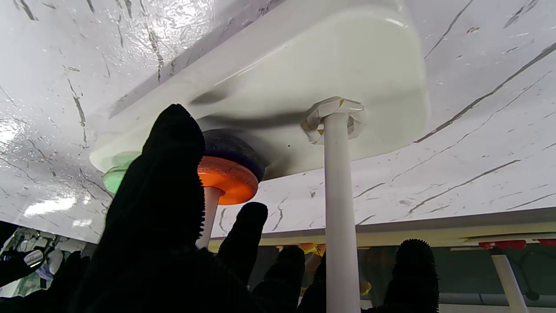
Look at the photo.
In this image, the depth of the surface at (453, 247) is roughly 18.6 in.
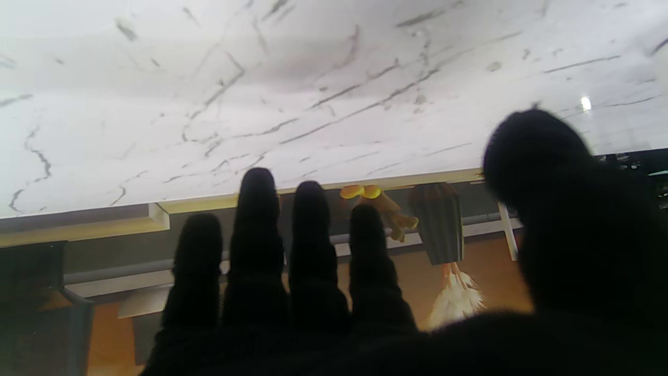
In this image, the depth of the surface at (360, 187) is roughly 26.0 in.
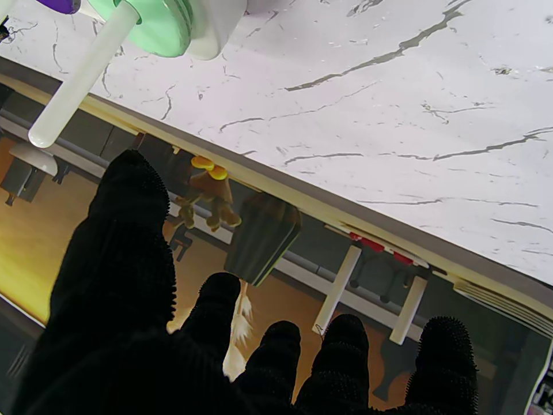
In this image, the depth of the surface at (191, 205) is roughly 27.2 in.
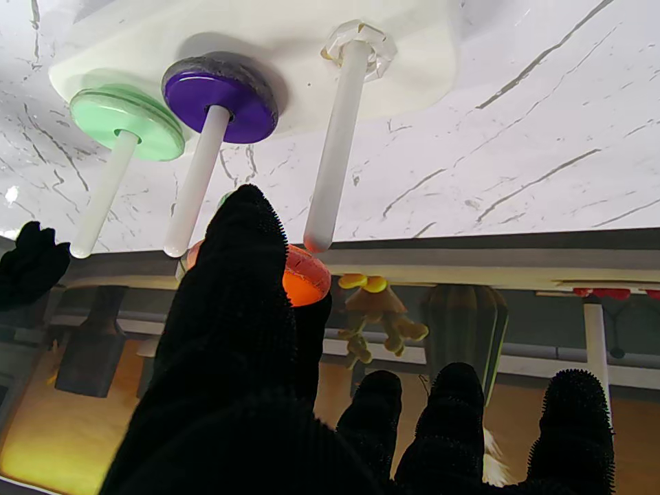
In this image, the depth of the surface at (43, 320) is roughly 40.7 in.
